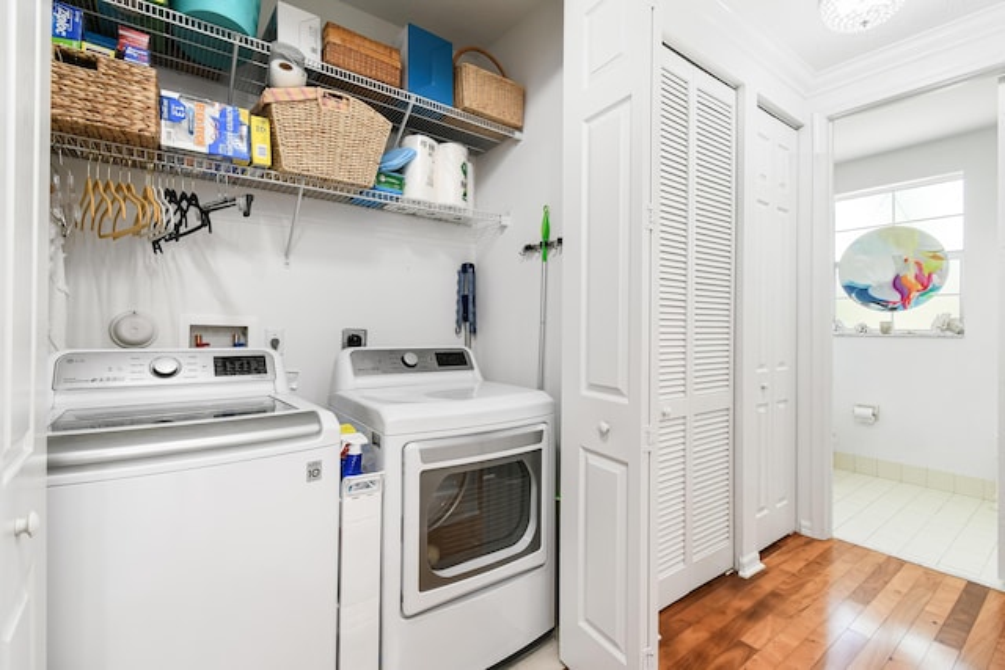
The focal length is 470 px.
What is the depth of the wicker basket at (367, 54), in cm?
178.5
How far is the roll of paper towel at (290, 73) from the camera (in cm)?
161.9
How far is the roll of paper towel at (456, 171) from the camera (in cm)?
208.6
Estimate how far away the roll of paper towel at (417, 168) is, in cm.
197.6
